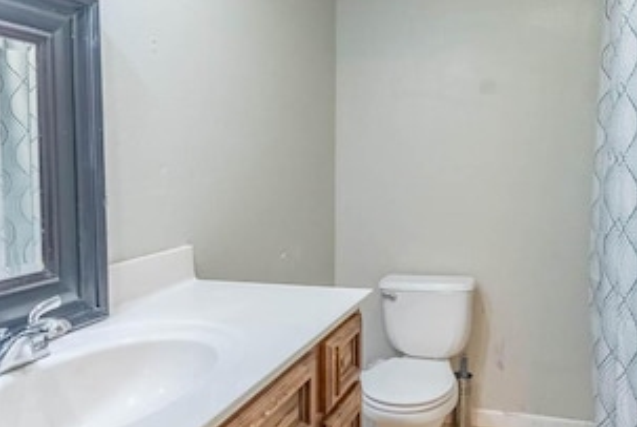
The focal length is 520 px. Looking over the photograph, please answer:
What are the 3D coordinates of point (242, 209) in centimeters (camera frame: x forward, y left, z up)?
(181, 21, 3)

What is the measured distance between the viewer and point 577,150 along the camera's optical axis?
2.02 m

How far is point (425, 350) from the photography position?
86.3 inches

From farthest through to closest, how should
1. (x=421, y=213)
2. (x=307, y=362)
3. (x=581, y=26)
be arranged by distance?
(x=421, y=213) → (x=581, y=26) → (x=307, y=362)

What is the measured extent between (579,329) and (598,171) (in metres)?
0.74

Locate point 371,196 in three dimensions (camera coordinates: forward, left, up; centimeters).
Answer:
(244, -28, 9)

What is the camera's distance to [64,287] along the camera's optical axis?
123 cm

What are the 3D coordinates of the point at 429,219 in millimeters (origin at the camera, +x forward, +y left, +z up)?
(2332, -539, -22)

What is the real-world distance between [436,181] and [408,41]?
0.66 m

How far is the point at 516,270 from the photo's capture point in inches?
86.3

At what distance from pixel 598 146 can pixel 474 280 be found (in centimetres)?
80

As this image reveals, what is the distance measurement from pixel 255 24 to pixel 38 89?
2.73ft

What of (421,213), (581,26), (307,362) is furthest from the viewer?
(421,213)

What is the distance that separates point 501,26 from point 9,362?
1.98 m

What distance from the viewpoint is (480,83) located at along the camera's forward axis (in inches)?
84.9

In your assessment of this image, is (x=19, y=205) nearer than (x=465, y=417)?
Yes

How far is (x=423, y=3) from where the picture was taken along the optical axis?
222 centimetres

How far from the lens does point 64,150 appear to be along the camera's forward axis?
1221mm

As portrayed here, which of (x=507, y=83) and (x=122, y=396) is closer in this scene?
(x=122, y=396)

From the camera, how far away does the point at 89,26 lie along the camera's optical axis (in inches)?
48.3

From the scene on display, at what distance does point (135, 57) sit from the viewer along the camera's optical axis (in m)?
1.38

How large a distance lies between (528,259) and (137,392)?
162 centimetres
